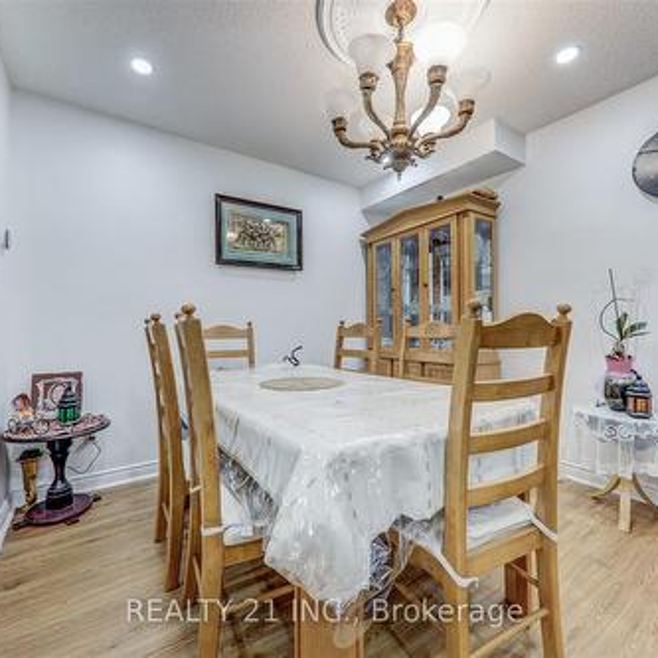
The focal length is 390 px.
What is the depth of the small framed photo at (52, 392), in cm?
233.8
